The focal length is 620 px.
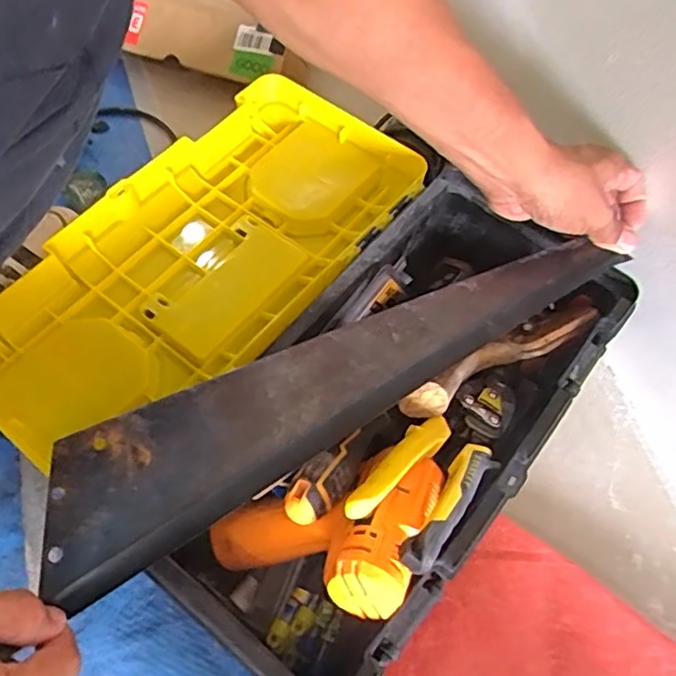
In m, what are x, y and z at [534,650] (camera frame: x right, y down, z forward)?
(0.154, 0.246, 0.490)

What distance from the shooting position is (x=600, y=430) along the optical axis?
58.9cm

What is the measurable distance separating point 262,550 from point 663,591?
0.34 metres

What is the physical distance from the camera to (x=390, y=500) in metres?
0.41

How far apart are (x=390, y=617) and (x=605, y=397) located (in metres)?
0.34

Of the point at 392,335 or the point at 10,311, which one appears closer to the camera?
the point at 392,335

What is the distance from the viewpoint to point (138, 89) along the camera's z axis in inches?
30.19

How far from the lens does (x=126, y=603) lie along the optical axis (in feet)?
1.66

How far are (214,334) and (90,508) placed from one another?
0.579 ft

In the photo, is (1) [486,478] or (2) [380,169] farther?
(2) [380,169]

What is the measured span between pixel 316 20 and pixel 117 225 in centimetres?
29.1

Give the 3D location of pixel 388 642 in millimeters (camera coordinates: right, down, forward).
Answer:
(31, 186, 382)

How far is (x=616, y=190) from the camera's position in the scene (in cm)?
50.5

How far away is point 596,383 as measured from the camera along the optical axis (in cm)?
60.8

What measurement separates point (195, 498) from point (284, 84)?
408 millimetres

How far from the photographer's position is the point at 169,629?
497 millimetres

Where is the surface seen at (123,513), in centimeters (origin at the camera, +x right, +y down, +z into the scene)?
(-13.2, 10.8, 38.3)

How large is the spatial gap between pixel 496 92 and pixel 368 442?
0.25 meters

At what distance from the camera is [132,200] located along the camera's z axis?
556 millimetres

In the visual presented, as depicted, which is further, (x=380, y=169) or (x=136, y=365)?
(x=380, y=169)

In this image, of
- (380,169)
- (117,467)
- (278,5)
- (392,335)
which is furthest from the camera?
(380,169)

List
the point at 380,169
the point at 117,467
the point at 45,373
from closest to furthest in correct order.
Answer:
the point at 117,467
the point at 45,373
the point at 380,169

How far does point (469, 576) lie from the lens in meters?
0.52
